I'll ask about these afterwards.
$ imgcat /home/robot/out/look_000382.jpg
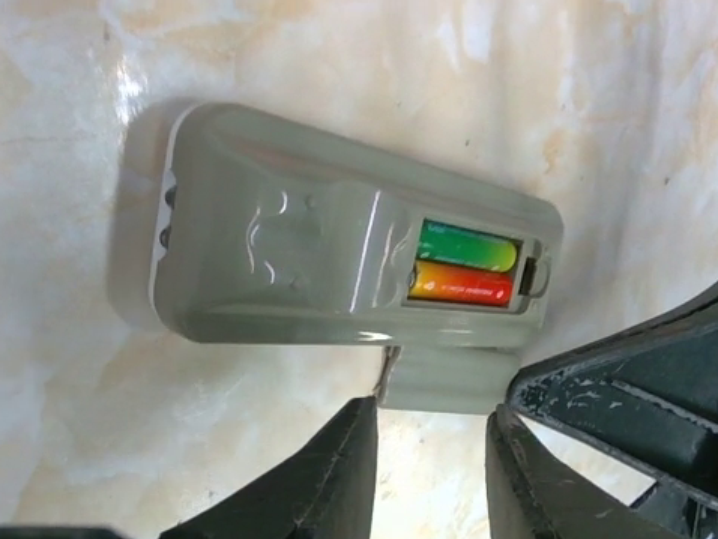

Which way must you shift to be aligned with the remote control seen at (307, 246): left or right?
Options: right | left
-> left
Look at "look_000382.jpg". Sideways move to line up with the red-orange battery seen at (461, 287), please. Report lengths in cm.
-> right: 1.0cm
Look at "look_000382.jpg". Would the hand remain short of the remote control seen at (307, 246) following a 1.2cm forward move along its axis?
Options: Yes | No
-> Yes
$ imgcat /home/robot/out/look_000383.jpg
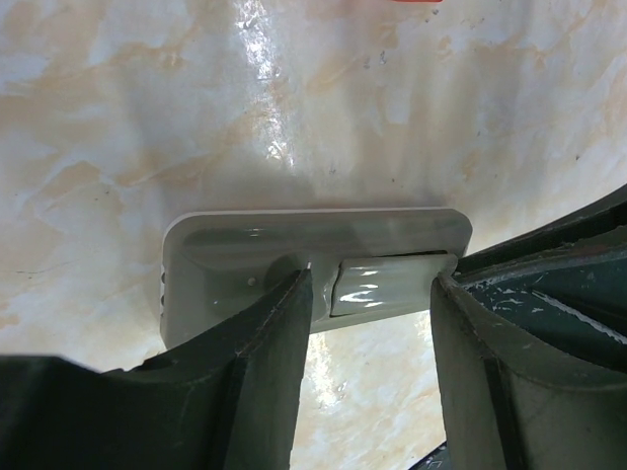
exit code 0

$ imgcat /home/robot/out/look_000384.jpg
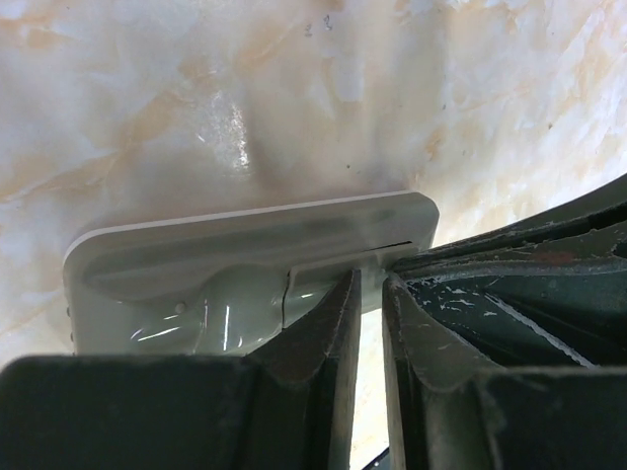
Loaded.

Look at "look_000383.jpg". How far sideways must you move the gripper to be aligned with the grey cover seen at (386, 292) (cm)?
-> right: 0.8cm
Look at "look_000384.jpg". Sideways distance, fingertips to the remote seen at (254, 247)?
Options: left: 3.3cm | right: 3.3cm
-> left: 3.3cm
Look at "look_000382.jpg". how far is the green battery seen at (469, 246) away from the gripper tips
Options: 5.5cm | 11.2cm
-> 5.5cm
